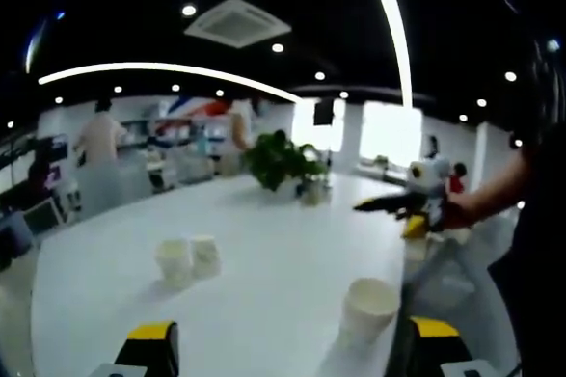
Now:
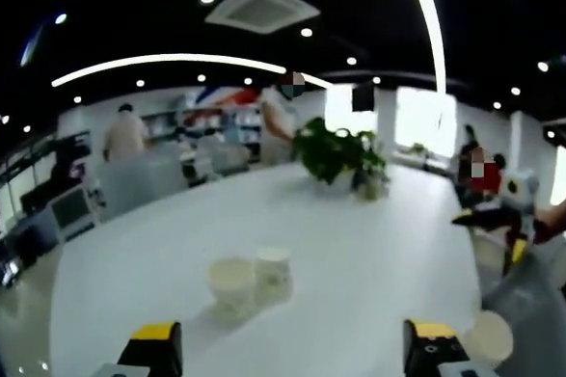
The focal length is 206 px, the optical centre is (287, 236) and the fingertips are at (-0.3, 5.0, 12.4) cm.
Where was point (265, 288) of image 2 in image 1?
[198, 265]
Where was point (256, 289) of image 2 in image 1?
[193, 269]
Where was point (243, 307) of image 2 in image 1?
[179, 275]
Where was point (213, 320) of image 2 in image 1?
[159, 290]
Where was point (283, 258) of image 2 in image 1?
[211, 239]
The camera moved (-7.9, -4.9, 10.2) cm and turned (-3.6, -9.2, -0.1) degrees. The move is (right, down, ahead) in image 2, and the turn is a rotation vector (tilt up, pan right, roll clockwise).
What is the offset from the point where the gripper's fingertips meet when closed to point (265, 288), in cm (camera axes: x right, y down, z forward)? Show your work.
In image 1: (198, 265)
Lens distortion: small
Corrected for the turn = (198, 265) rotated by (3.6, 9.2, 0.1) degrees = (235, 251)
Parallax in y = 251 − 288 = -37 px
Pixels from centre = 251 − 236 = 15 px
Depth = (focal length × move down − pixels from centre × move ahead) / parallax = (206 × (-4.9) − 15 × 10.2) / (-37) = (-1009.4 − 153) / (-37) = -1162.4 / (-37) = 31.4 cm
Right of the camera ≈ -3.4 cm
Down from the camera ≈ 8.2 cm
Offset = (right, down, depth) − fingertips = (-3.4, 8.2, 31.4) − (-0.3, 5.0, 12.4) = (-3.1, 3.2, 19.0) cm
Would the fingertips close on that exact spot? no
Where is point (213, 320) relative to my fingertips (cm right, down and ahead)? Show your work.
In image 1: (159, 290)
Lens distortion: large, but it mostly cancels out here
Corrected for the turn = (159, 290) rotated by (3.6, 9.2, 0.1) degrees = (202, 272)
Parallax in y = 272 − 320 = -48 px
Pixels from centre = 272 − 236 = 36 px
Depth = (focal length × move down − pixels from centre × move ahead) / parallax = (206 × (-4.9) − 36 × 10.2) / (-48) = (-1009.4 − 367.2) / (-48) = -1376.6 / (-48) = 28.7 cm
Right of the camera ≈ -11.5 cm
Down from the camera ≈ 13.2 cm
Offset = (right, down, depth) − fingertips = (-11.5, 13.2, 28.7) − (-0.3, 5.0, 12.4) = (-11.2, 8.2, 16.3) cm
Would the fingertips close on that exact spot? no
